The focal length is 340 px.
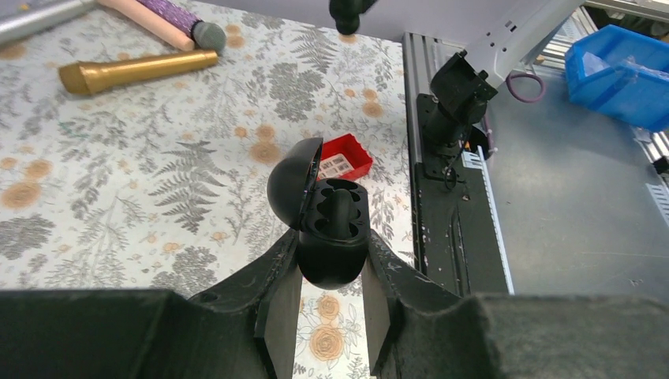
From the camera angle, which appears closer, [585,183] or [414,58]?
[585,183]

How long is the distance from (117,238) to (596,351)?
49.0cm

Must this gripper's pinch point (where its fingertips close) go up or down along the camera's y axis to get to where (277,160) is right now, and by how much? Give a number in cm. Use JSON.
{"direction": "up", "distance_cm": 6.9}

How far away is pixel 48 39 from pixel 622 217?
1044mm

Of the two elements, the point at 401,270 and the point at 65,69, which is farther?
the point at 65,69

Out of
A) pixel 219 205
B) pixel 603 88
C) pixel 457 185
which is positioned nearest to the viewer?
pixel 219 205

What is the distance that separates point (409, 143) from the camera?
0.618 meters

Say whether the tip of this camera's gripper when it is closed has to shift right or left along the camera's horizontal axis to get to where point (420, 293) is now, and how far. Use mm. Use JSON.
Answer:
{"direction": "right", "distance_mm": 22}

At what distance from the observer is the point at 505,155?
61.6cm

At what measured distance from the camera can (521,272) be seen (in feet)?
1.612

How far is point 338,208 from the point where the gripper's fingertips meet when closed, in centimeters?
3.8

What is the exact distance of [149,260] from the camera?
1.353ft

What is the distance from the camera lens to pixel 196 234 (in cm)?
44.1

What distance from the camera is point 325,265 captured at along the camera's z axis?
0.351ft

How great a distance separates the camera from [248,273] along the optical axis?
0.091 meters

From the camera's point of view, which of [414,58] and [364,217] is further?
[414,58]

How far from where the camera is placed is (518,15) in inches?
17.30

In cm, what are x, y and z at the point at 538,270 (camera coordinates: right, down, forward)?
(30.0, 11.4, 49.8)

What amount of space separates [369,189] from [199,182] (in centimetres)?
25.0

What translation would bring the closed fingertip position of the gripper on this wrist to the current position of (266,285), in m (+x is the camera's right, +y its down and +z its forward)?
(-0.015, 0.004, -0.067)

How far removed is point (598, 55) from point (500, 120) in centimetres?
34.5

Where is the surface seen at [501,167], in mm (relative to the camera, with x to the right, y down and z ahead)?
(292, -45, 598)

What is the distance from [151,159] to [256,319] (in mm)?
500

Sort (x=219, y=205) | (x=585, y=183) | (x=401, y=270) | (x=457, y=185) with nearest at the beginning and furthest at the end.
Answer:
(x=401, y=270)
(x=219, y=205)
(x=457, y=185)
(x=585, y=183)

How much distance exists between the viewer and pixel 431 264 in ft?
1.557

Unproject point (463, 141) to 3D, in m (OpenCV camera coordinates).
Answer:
(0.229, -0.092, 0.609)

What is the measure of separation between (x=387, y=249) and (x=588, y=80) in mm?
802
